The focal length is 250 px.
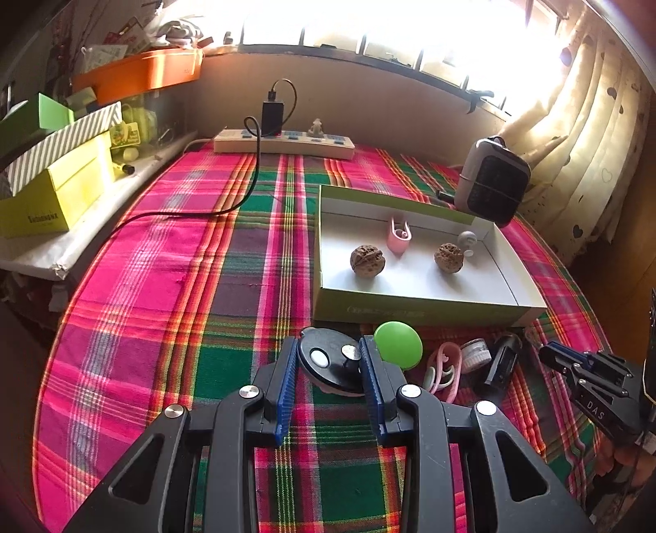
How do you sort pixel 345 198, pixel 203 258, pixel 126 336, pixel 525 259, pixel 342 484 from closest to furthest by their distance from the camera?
pixel 342 484 < pixel 126 336 < pixel 203 258 < pixel 345 198 < pixel 525 259

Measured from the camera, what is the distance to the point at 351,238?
254 millimetres

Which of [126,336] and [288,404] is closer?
[288,404]

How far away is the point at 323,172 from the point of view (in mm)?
361

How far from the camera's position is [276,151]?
1.297 feet

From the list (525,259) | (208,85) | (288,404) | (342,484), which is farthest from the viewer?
(208,85)

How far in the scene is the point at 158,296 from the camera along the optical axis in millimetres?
169

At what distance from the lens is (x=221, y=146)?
37.0 cm

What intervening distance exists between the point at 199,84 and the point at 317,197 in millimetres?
495

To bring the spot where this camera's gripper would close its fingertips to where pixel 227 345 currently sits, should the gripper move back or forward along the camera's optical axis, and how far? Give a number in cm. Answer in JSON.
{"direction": "forward", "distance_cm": 2.6}

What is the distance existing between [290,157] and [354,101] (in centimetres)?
24.9

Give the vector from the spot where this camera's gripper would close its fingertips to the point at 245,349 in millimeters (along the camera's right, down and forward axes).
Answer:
(-55, 12, 28)

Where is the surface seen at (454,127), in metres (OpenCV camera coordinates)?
(0.322, -0.387, 0.504)

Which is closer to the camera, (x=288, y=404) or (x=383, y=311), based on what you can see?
(x=288, y=404)

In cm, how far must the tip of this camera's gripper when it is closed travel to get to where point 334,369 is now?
2.5

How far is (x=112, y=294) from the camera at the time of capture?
15.8cm

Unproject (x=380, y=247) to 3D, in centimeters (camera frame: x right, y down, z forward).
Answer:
(5.3, -3.2, 25.2)

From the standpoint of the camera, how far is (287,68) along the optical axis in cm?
41.1

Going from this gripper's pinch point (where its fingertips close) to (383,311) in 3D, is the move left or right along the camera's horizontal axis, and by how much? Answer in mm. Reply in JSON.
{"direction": "right", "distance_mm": 39}

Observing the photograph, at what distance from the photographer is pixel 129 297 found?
0.528ft

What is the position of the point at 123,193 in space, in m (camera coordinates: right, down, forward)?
(-0.300, -0.126, 0.265)

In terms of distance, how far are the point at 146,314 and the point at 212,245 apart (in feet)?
0.298

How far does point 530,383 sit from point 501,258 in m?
0.164

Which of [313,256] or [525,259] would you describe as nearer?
[313,256]

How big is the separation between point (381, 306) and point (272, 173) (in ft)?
0.874

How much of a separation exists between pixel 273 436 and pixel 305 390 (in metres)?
0.086

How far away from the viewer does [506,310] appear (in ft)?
0.599
